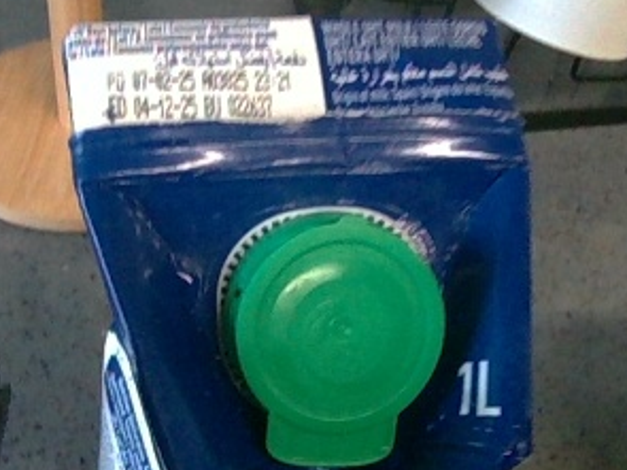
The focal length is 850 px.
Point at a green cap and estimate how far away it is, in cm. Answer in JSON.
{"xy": [332, 330], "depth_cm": 11.1}
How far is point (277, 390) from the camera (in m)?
0.110
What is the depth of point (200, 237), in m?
0.115
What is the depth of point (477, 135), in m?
0.123
